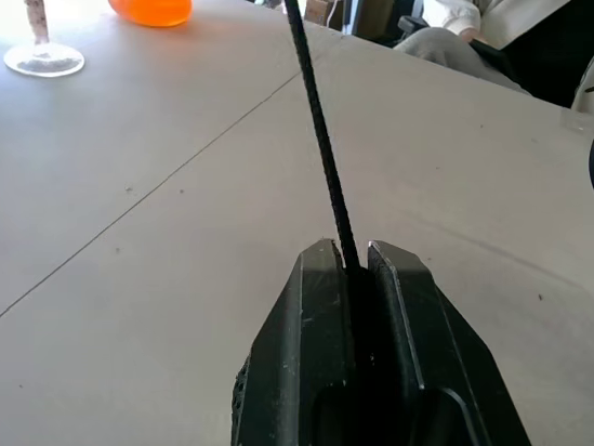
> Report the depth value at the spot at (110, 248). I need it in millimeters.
249 mm.
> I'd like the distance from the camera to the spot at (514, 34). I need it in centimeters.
83.9 cm.
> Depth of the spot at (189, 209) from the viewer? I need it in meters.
0.284 m.
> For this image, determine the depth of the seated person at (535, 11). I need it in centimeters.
82.5 cm.
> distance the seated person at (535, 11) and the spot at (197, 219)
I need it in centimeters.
86.8 cm.
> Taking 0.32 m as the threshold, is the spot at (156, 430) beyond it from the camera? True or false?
False.
